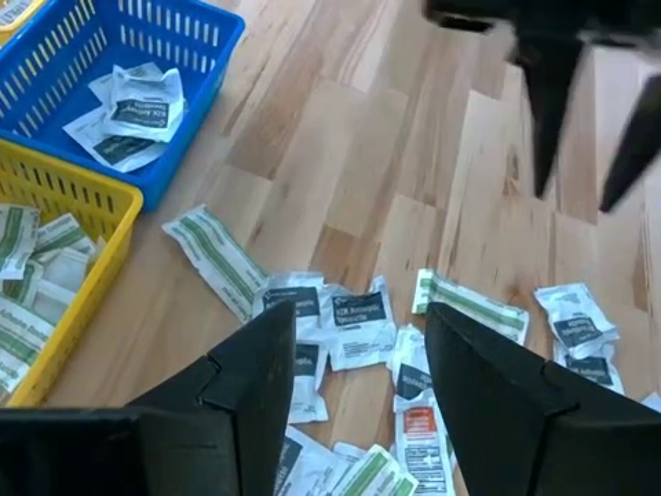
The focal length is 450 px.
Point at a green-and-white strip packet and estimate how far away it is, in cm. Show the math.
Location: (507, 318)
Opposite edges: (416, 289), (527, 322)
Apparent size = √((527 - 416)² + (322 - 289)²) = 116 px
Actual size ≈ 8.4 cm
Distance from the camera = focal length · actual size / apparent size = 450 · 8.4 / 116 = 32.6 cm
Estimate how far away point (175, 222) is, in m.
0.287
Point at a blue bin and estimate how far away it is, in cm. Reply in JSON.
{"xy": [26, 94], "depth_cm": 27.2}
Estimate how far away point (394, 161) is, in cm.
35.5
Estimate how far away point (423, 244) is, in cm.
32.8
